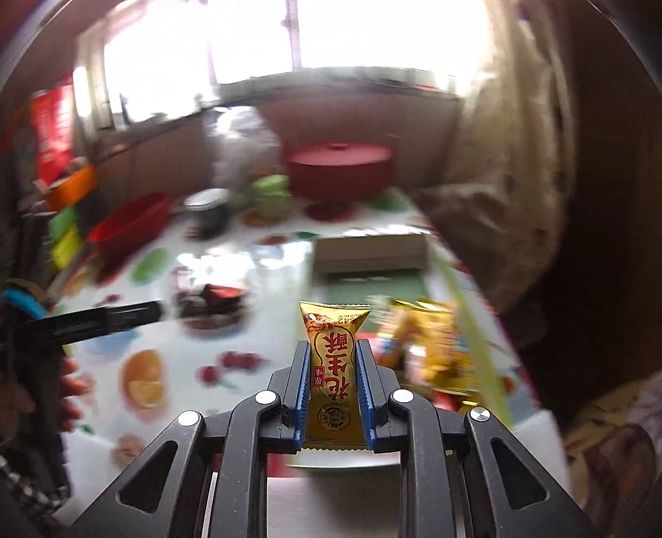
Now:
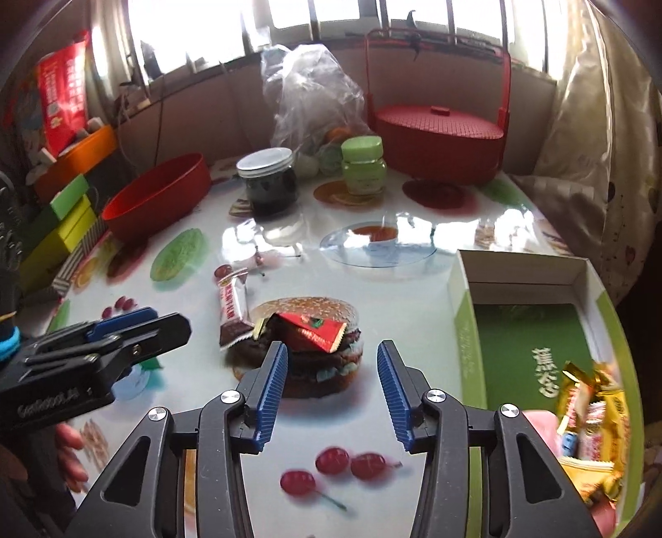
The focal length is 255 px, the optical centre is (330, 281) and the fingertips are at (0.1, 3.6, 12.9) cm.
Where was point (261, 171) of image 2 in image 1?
[203, 206]
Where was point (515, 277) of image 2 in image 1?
[364, 253]
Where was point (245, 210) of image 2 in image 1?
[194, 234]
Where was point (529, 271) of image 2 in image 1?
[376, 248]
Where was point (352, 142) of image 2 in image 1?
[265, 180]
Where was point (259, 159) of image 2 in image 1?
[203, 197]
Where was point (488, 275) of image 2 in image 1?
[340, 254]
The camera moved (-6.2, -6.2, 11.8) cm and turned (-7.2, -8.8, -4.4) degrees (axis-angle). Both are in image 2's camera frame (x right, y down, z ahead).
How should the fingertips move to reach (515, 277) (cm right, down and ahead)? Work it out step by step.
In image 1: (364, 253)
Lens distortion: too large to triangulate
Depth ≈ 17.2 cm
Right of the camera ≈ 15.5 cm
Down from the camera ≈ -0.4 cm
From the fingertips = (right, down, depth) - fingertips = (15.5, -0.4, 17.2) - (0.1, 3.6, 12.9) = (15.4, -4.0, 4.3) cm
Between the fingers? no
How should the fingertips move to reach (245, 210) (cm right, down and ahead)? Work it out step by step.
In image 1: (194, 234)
Lens distortion: too large to triangulate
Depth ≈ 31.1 cm
Right of the camera ≈ -11.0 cm
Down from the camera ≈ -9.4 cm
From the fingertips = (right, down, depth) - fingertips = (-11.0, -9.4, 31.1) - (0.1, 3.6, 12.9) = (-11.1, -13.0, 18.2) cm
Between the fingers? no
